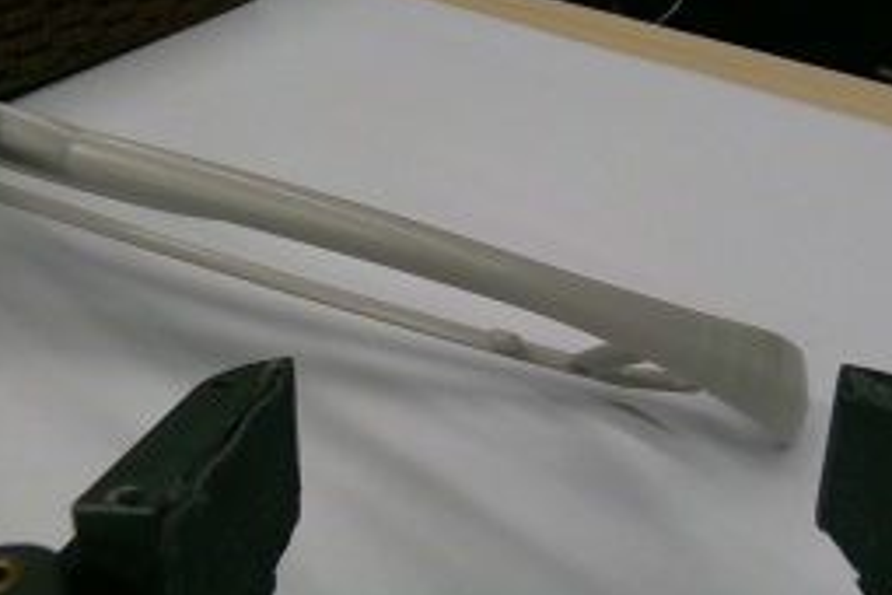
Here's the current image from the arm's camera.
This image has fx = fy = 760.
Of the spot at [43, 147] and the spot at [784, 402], the spot at [784, 402] is lower.
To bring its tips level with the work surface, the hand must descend 10.4 centimeters.
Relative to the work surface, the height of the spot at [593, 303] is 6.3 centimeters.
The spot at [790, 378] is 3.5 centimeters above the work surface.
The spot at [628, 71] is 0.0 centimeters above the work surface.
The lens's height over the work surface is 18.8 centimeters.
